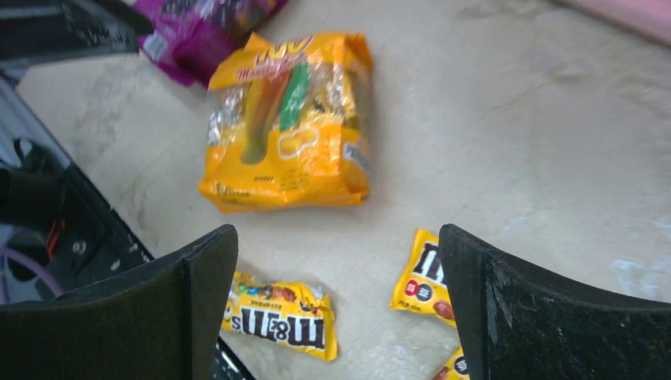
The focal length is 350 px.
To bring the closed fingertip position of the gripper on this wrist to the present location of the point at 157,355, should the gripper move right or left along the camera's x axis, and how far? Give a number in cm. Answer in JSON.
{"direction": "left", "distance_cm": 4.4}

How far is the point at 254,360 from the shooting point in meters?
0.302

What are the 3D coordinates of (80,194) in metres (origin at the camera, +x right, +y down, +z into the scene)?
(-0.320, -0.002, 0.415)

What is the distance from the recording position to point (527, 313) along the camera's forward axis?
0.261 ft

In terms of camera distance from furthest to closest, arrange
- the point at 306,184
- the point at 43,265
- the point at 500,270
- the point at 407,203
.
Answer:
the point at 43,265 → the point at 407,203 → the point at 306,184 → the point at 500,270

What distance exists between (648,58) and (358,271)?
0.269m

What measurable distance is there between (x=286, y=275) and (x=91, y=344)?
0.250 m

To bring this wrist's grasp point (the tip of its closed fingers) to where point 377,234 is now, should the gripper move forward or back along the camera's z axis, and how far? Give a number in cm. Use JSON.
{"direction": "forward", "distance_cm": 13.9}

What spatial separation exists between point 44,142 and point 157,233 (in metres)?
0.261

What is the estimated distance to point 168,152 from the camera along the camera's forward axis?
38.9 cm

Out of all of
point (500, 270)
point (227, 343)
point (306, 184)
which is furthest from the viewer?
point (227, 343)

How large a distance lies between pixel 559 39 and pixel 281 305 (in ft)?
1.010

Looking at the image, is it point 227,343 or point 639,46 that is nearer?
point 639,46

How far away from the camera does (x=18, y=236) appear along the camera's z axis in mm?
423

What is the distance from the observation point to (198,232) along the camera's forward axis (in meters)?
0.351

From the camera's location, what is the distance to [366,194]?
0.282 metres

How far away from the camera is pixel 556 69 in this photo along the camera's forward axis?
0.876 feet

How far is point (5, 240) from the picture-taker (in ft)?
1.411

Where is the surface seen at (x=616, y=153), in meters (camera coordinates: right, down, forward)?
(0.196, -0.030, 0.242)

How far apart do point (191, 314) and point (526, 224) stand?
0.235m

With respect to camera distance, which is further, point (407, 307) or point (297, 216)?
point (297, 216)

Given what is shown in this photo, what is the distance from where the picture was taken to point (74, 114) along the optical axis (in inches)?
18.19

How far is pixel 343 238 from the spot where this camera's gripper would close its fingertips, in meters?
0.150

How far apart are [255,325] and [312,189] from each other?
12.7 cm

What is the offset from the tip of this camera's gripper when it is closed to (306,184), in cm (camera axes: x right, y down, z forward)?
(-2.3, -2.3, 9.3)

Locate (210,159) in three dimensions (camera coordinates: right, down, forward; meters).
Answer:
(-0.113, -0.031, 0.294)

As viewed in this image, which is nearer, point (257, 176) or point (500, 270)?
point (500, 270)
